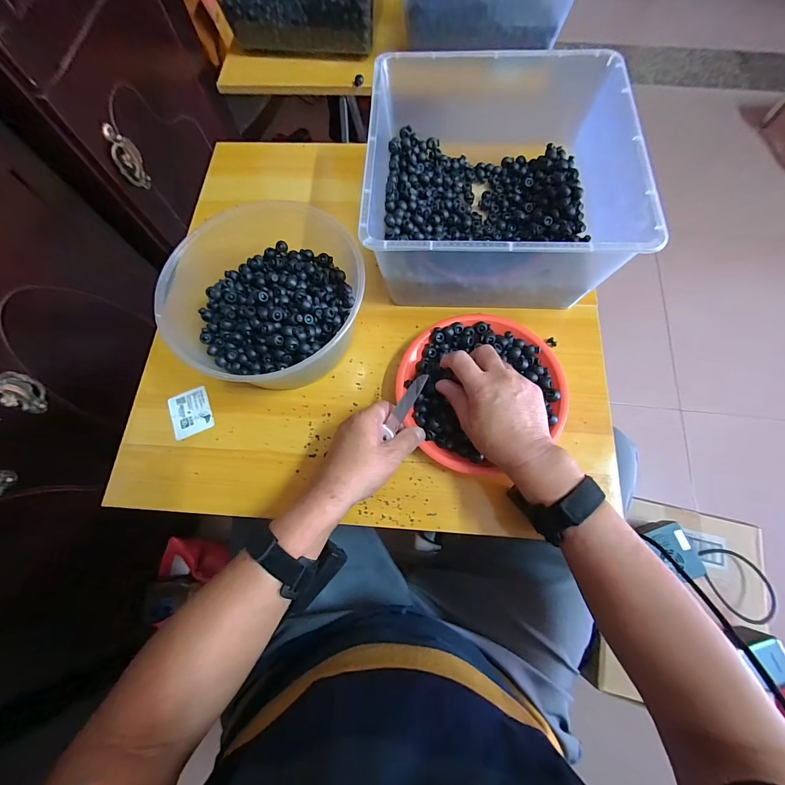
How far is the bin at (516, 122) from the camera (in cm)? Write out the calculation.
Opposite edges: (358, 215), (664, 215)
True size ≈ 39.1 cm
Size in the image = 664 − 358 = 306 px
Focal length ≈ 360 px
Distance from the camera = focal length × true size ÷ size in the image = 360 × 39.1 ÷ 306 = 46.0 cm
